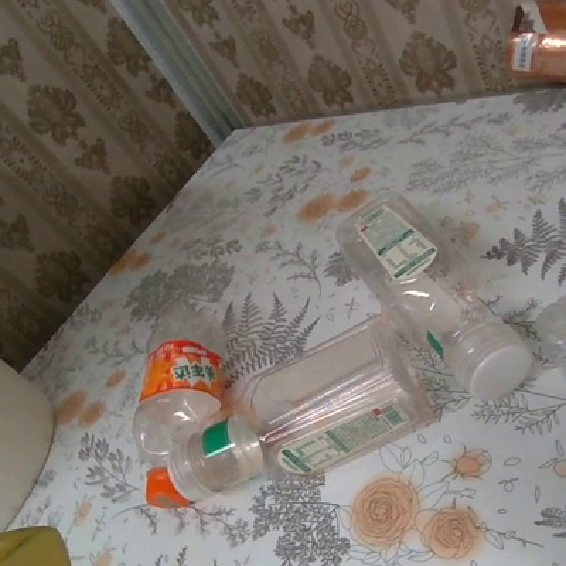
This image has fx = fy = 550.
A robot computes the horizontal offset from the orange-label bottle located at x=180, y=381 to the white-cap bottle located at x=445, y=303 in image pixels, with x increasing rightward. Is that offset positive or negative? positive
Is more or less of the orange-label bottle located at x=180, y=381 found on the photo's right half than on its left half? less
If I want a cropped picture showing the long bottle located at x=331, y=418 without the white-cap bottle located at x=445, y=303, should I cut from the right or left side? right
